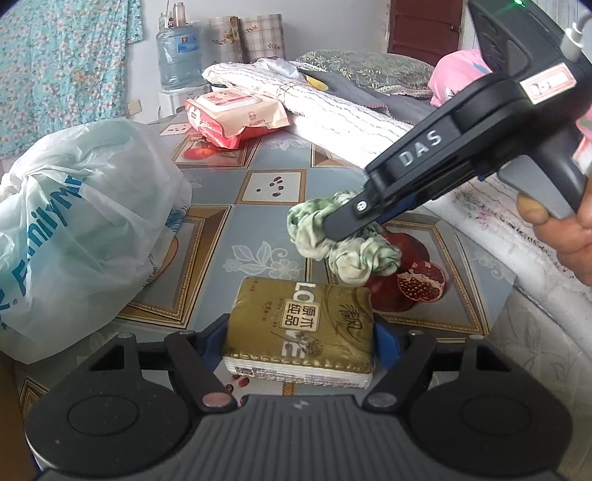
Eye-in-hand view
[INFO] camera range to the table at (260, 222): 24.1 cm
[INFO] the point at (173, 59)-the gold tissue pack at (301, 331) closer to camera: the gold tissue pack at (301, 331)
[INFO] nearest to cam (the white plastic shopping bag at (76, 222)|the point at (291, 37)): the white plastic shopping bag at (76, 222)
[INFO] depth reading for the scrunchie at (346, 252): 15.9 cm
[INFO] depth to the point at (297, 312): 12.7 cm
